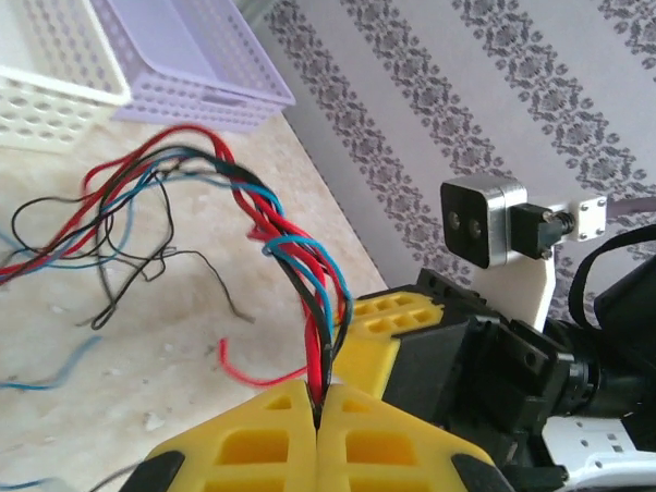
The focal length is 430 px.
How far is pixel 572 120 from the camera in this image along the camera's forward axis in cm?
61.0

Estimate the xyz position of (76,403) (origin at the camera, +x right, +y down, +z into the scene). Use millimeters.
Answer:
(-152, 95, 251)

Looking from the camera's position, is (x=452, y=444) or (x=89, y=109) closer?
(x=452, y=444)

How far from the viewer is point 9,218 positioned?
278mm

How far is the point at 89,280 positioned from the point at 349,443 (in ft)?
0.948

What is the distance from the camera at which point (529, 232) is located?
0.641ft

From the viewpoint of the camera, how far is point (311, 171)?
2.281 feet

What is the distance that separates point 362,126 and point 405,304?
57.8 cm

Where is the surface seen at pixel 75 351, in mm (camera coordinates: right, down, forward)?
(-162, 67, 267)

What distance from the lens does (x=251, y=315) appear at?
1.346ft

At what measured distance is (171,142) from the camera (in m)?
0.456

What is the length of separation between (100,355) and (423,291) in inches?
8.37

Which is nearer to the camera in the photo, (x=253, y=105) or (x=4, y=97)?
(x=4, y=97)

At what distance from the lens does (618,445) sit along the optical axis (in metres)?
0.369

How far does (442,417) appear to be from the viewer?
21.5cm

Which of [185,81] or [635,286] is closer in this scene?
[635,286]

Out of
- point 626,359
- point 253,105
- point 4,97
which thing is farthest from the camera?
point 253,105

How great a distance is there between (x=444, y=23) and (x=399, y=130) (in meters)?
0.173

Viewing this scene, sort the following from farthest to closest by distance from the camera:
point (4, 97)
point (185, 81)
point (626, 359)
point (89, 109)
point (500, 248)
point (185, 81)
point (89, 109)
point (4, 97)
point (626, 359)
point (500, 248)

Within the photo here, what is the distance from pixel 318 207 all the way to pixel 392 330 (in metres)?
0.463

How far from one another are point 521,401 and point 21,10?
0.486 meters

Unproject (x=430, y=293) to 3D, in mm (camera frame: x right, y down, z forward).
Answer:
(55, 25, 232)

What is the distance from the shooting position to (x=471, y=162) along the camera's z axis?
678 millimetres
